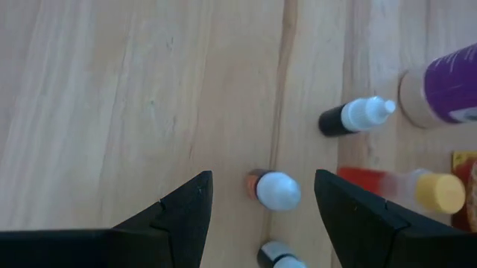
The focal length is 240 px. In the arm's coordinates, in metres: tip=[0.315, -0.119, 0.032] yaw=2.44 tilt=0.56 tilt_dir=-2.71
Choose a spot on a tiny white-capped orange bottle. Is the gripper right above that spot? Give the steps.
Tiny white-capped orange bottle: at (276, 190)
Where the gripper would land: (251, 177)
Gap right in the image ≈ 0.006 m
Gap up in the image ≈ -0.005 m
Image right, in the arm's axes = (cos(yaw), sin(yaw)) = (cos(2.44), sin(2.44)) = (-0.764, 0.645)
Image up, in the arm's axes = (-sin(yaw), cos(yaw)) = (-0.645, -0.764)
Move = gap right × image right + gap up × image up = 0.006 × (-0.764, 0.645) + (-0.005) × (-0.645, -0.764) = (-0.001, 0.008) m
New position = tip + move = (0.315, -0.119) + (-0.001, 0.008) = (0.314, -0.111) m
Distance to move = √((-0.001)² + 0.008²) = 0.008 m
Lined up (within 0.02 m)? 0.008 < 0.02, so yes
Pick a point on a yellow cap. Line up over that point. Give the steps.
Yellow cap: at (417, 188)
Where the gripper would land: (251, 177)
Gap right in the image ≈ 0.063 m
Gap up in the image ≈ -0.005 m
Image right, in the arm's axes = (cos(yaw), sin(yaw)) = (cos(2.44), sin(2.44)) = (-0.764, 0.645)
Image up, in the arm's axes = (-sin(yaw), cos(yaw)) = (-0.645, -0.764)
Move = gap right × image right + gap up × image up = 0.063 × (-0.764, 0.645) + (-0.005) × (-0.645, -0.764) = (-0.045, 0.044) m
New position = tip + move = (0.315, -0.119) + (-0.045, 0.044) = (0.270, -0.075) m
Distance to move = √((-0.045)² + 0.044²) = 0.063 m
Lined up before moving (within 0.02 m)? 0.063 ≥ 0.02, so no
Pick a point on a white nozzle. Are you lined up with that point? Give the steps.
White nozzle: at (356, 117)
Where the gripper would land: (251, 177)
Gap right in the image ≈ 0.054 m
Gap up in the image ≈ 0.031 m
Image right, in the arm's axes = (cos(yaw), sin(yaw)) = (cos(2.44), sin(2.44)) = (-0.764, 0.645)
Image up, in the arm's axes = (-sin(yaw), cos(yaw)) = (-0.645, -0.764)
Move = gap right × image right + gap up × image up = 0.054 × (-0.764, 0.645) + 0.031 × (-0.645, -0.764) = (-0.061, 0.011) m
New position = tip + move = (0.315, -0.119) + (-0.061, 0.011) = (0.254, -0.108) m
Distance to move = √((-0.061)² + 0.011²) = 0.062 m
Lined up (within 0.02 m)? 0.062 ≥ 0.02, so no
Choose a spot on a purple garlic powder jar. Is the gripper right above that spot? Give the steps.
Purple garlic powder jar: at (440, 94)
Where the gripper would land: (251, 177)
Gap right in the image ≈ 0.117 m
Gap up in the image ≈ 0.050 m
Image right, in the arm's axes = (cos(yaw), sin(yaw)) = (cos(2.44), sin(2.44)) = (-0.764, 0.645)
Image up, in the arm's axes = (-sin(yaw), cos(yaw)) = (-0.645, -0.764)
Move = gap right × image right + gap up × image up = 0.117 × (-0.764, 0.645) + 0.050 × (-0.645, -0.764) = (-0.122, 0.037) m
New position = tip + move = (0.315, -0.119) + (-0.122, 0.037) = (0.193, -0.082) m
Distance to move = √((-0.122)² + 0.037²) = 0.127 m
Lined up (within 0.02 m)? 0.127 ≥ 0.02, so no
